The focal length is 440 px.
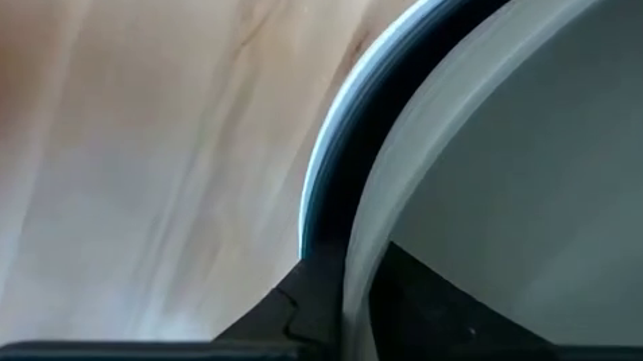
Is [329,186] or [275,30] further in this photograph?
[275,30]

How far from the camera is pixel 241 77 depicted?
17.0 centimetres

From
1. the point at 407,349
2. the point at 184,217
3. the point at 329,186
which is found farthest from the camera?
the point at 184,217

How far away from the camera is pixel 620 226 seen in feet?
0.40

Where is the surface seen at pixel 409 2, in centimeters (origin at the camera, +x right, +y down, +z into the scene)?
(3.4, -7.0, 17.0)

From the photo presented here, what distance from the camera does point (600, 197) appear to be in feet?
0.39

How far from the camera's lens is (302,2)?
16.4cm

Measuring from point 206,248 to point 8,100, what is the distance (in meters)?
0.09

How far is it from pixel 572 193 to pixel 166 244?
6.11 inches

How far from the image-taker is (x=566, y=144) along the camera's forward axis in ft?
0.37

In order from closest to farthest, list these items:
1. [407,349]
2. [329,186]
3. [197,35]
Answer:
[407,349] → [329,186] → [197,35]

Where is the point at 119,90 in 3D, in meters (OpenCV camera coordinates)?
(-0.076, -0.034, 0.164)

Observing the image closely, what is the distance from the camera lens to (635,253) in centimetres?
12.6

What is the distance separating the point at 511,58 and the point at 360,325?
52 millimetres

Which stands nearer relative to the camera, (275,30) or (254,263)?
(275,30)

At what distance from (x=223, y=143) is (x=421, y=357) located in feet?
0.43

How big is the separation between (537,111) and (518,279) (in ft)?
0.16

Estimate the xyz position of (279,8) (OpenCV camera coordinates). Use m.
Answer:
(-0.016, -0.064, 0.163)

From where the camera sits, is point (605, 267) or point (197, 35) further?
point (197, 35)

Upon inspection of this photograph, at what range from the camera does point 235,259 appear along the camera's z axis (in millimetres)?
197

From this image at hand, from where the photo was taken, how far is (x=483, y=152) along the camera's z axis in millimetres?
106

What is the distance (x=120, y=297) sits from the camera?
0.20 meters

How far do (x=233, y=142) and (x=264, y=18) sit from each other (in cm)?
5.0
